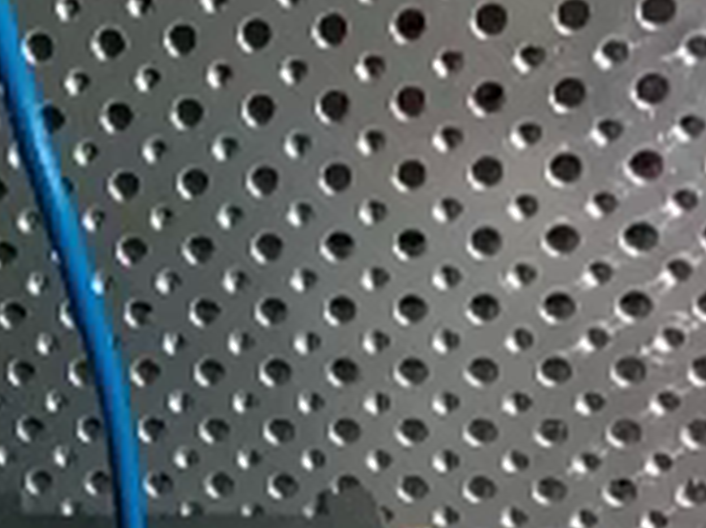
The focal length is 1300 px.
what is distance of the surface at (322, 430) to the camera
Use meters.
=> 0.40
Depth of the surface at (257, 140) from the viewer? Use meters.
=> 0.37
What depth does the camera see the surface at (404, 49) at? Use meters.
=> 0.36
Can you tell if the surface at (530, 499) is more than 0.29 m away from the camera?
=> Yes.
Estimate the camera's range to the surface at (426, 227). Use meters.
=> 0.37
